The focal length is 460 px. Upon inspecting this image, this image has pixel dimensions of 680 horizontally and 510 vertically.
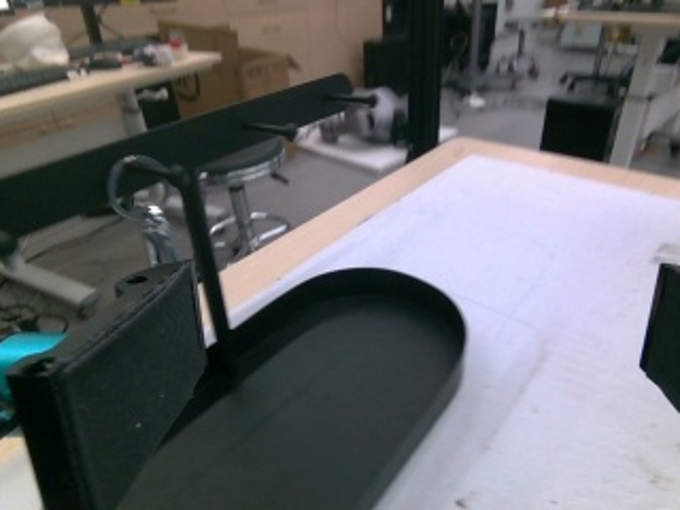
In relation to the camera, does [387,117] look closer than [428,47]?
No

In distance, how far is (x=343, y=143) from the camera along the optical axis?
8.420 ft

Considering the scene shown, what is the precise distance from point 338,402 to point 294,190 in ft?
6.16

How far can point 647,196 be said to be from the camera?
0.54 m

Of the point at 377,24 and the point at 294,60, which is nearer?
the point at 294,60

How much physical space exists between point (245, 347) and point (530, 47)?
461.2 cm

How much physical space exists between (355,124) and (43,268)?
1629 millimetres

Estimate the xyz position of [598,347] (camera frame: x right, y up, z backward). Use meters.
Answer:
(0.201, -0.072, -0.342)

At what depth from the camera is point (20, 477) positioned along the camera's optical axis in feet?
0.97

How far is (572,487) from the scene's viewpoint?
255 mm

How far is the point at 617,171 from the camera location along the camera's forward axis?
62.4cm

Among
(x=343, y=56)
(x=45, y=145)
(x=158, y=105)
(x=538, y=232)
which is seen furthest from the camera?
(x=343, y=56)

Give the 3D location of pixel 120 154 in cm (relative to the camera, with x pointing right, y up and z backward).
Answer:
(-9.7, 4.5, -21.2)

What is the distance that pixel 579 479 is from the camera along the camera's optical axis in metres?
0.26

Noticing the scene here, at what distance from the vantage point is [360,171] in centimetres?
232.4

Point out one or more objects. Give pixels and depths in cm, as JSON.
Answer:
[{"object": "tray", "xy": [447, 324], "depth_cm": 36.5}]

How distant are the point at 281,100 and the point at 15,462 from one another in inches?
10.98

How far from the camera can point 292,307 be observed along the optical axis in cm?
38.5
